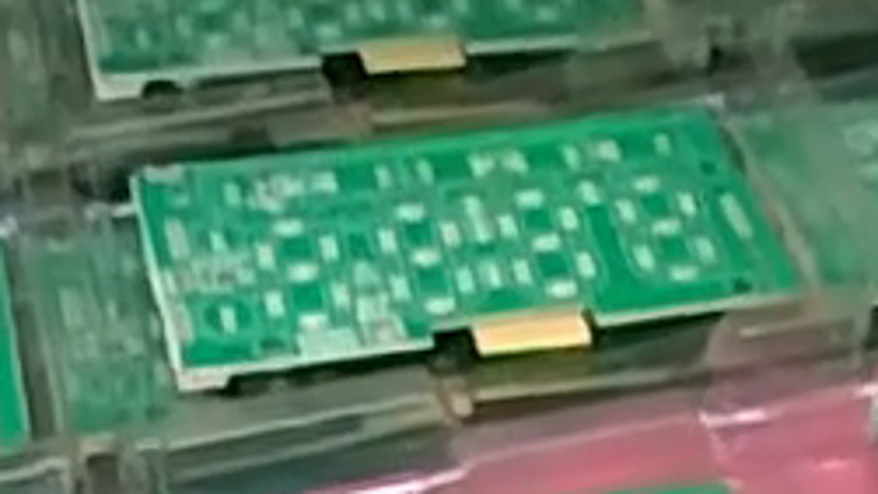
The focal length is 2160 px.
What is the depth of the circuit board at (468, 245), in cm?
33.4
